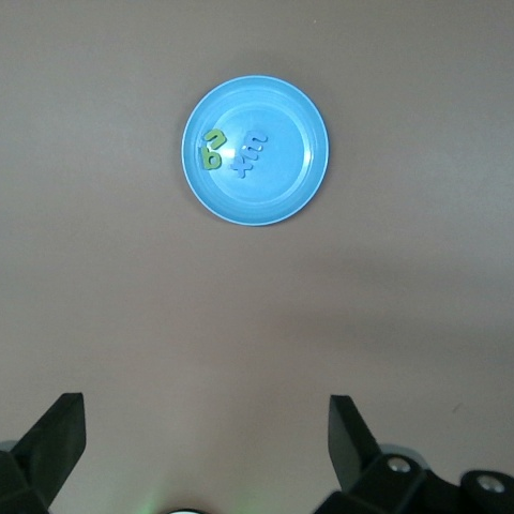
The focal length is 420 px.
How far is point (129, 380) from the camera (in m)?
0.650
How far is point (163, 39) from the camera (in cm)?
56.9
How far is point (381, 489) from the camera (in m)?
0.095
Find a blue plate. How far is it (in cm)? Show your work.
Pixel: (254, 141)
Edges: (254, 76), (254, 225)
Apparent size = 225 - 76 = 149 px
Physical size ≈ 19.8 cm
Depth = focal length * physical size / apparent size = 420 * 19.8 / 149 = 55.8 cm
